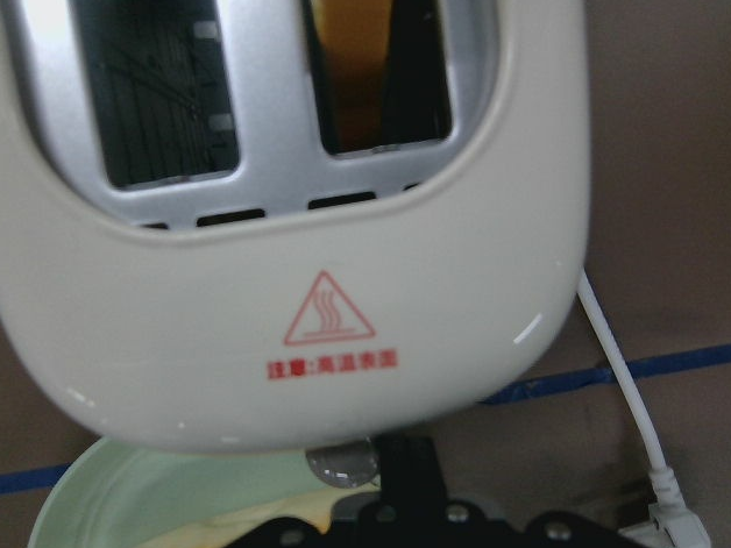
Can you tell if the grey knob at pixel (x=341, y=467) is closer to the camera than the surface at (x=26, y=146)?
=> Nope
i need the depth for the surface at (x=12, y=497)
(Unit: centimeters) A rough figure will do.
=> About 27cm
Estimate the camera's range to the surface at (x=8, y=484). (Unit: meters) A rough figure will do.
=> About 0.27m
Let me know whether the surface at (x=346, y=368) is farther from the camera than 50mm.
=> Yep
